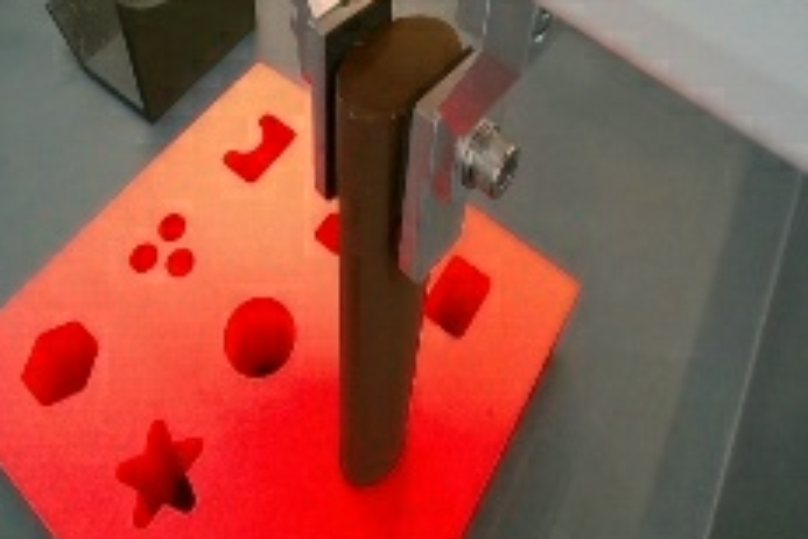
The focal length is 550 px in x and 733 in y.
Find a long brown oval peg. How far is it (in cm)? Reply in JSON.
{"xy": [379, 82], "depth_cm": 12.3}
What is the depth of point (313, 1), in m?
0.12
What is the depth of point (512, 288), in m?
0.29
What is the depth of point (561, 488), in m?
0.29
